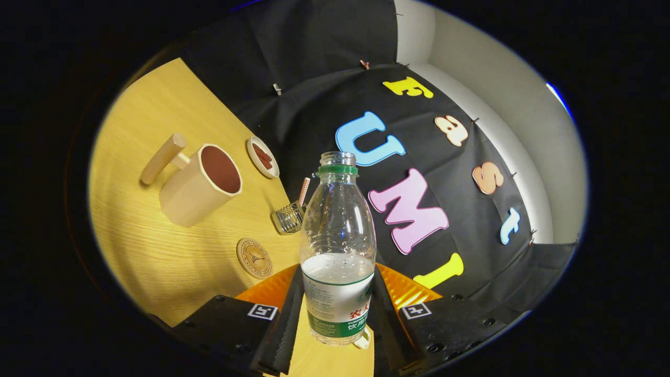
the cup seen at (201, 183) / the uncapped bottle seen at (338, 246) distance: 152 millimeters
the point at (246, 152) / the point at (421, 132) distance: 866 millimeters
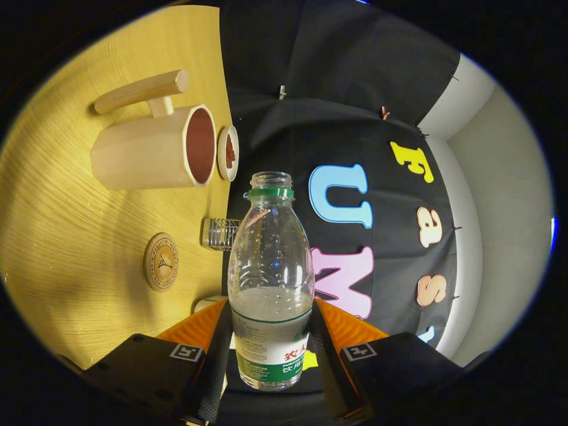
the round wooden coaster seen at (161, 261) / the point at (110, 197) distance: 122 millimeters
the point at (228, 169) / the pale wooden cup seen at (149, 155) distance: 503 millimeters
